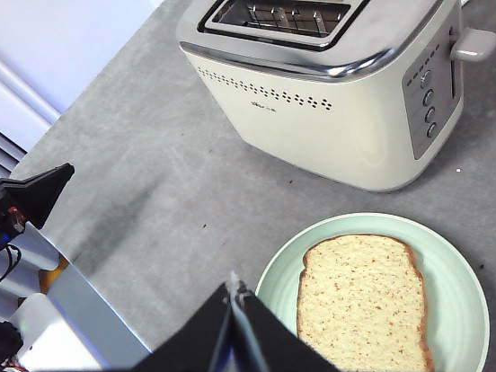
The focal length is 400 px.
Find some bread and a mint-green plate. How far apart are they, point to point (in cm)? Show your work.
Bread: at (361, 305), depth ≈ 36.1 cm
Mint-green plate: at (458, 323), depth ≈ 33.7 cm
Gap across the image ≈ 7.3 cm
Depth gap = 36.1 - 33.7 = 2.4 cm
Total distance = √(gap across the image² + depth gap²) = √(7.3² + 2.4²) = 7.7 cm
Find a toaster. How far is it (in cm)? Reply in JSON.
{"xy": [345, 89], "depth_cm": 30.2}
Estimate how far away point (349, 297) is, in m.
0.370
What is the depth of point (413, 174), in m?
0.396
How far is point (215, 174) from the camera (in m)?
0.552
